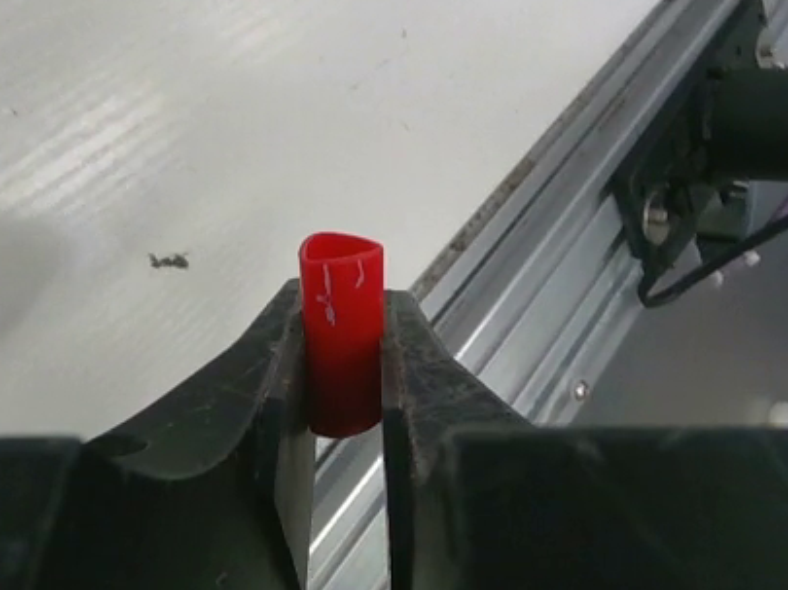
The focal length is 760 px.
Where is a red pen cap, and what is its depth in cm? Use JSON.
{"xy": [343, 267], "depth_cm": 11.8}
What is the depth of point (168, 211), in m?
0.20
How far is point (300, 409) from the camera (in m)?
0.11
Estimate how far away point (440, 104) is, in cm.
27.9
